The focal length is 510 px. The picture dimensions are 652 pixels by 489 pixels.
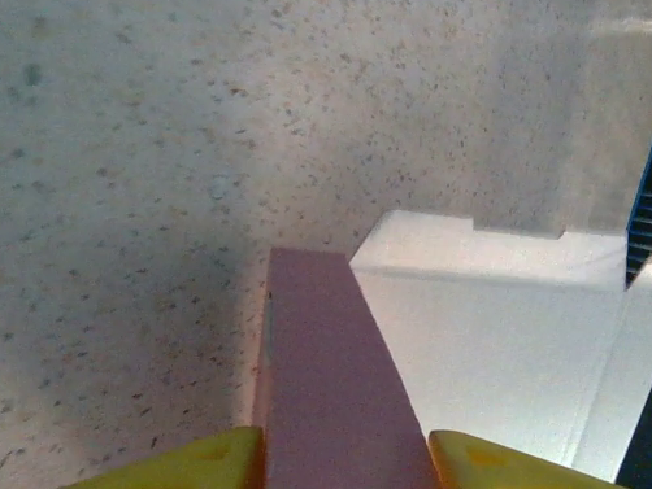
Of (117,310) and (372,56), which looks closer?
(117,310)

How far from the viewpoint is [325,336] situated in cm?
12.0

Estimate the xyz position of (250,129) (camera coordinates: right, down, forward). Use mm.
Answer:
(-27, -40, 181)

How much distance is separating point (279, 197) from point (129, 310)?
0.230ft

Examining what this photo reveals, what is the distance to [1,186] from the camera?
12.9cm

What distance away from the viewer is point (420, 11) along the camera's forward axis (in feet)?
0.774

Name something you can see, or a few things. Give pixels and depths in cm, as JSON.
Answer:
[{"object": "pink wall", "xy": [333, 374], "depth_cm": 10.2}]

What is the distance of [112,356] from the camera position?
161 mm

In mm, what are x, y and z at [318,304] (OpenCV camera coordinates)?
(-2, 17, 142)

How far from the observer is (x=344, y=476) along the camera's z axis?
7.2cm

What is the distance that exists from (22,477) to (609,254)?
0.800 feet

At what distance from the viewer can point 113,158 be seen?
0.148 meters

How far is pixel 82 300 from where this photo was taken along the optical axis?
15.0cm

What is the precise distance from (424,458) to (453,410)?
6.21 inches

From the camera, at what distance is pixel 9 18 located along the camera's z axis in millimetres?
123

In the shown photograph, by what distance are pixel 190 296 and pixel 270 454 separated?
0.111 meters

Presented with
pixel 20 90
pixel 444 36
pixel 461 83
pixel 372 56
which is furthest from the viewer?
pixel 461 83

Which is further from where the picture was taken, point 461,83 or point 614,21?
point 614,21
